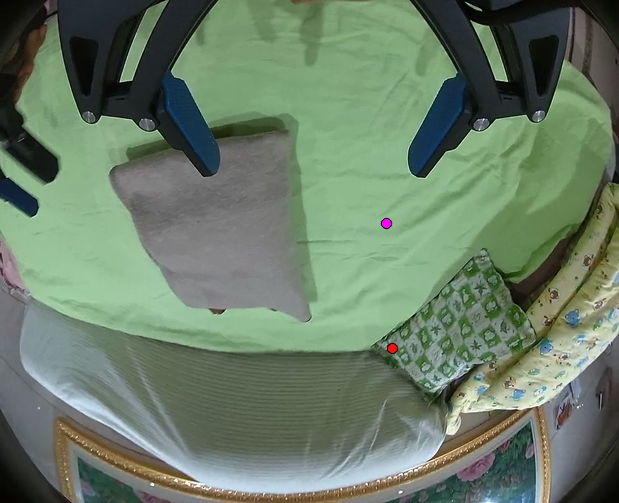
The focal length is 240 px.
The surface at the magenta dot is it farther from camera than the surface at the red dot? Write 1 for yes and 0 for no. 0
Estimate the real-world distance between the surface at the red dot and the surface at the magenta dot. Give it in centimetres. approx. 34.5 cm
